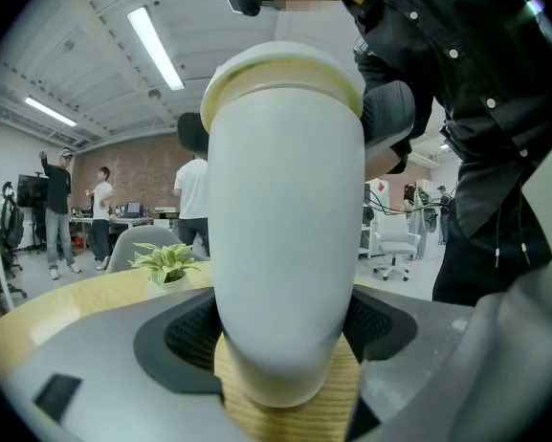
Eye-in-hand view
Prompt: distance from camera to the point at <174, 204>?
Response: About 2.52 m

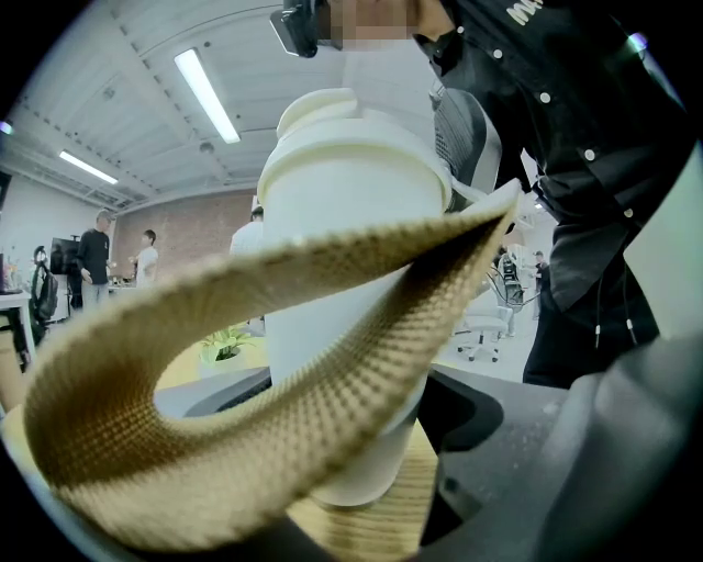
Prompt: distance from camera to the point at <242, 238>?
Response: About 1.39 m

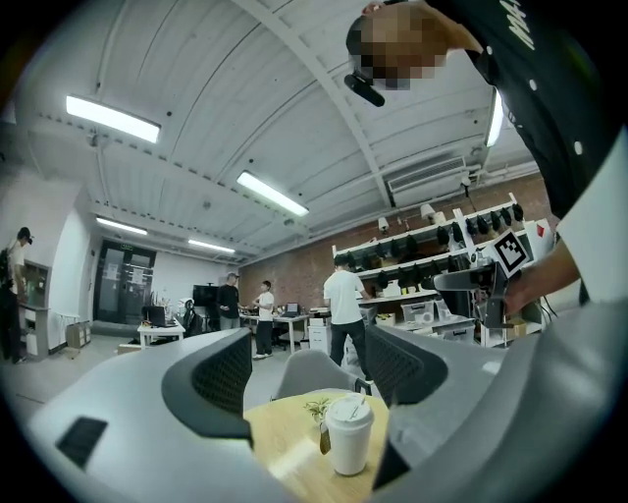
Prompt: distance from camera to the point at <314, 273>?
Response: About 3.59 m

